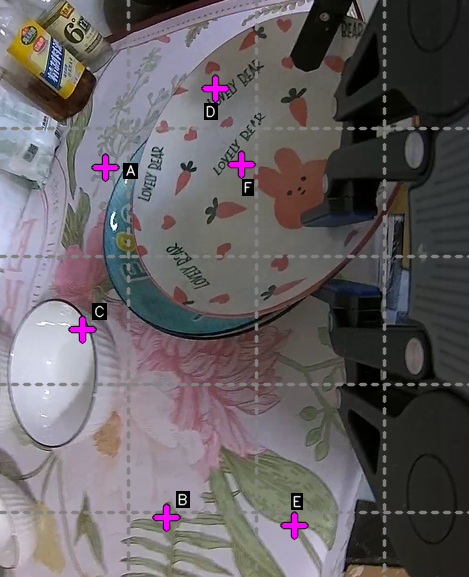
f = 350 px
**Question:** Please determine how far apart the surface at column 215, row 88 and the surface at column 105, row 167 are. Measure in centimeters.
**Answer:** 20.2 cm.

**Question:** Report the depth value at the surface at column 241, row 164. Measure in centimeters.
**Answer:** 20.6 cm.

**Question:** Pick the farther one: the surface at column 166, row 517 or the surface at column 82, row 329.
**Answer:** The surface at column 82, row 329.

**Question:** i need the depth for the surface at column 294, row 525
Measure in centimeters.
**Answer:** 19.9 cm.

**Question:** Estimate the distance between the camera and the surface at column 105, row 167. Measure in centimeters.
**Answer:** 37.0 cm.

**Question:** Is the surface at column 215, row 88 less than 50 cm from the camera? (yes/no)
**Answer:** Yes.

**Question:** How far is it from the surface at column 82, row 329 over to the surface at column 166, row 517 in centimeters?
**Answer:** 17.6 cm.

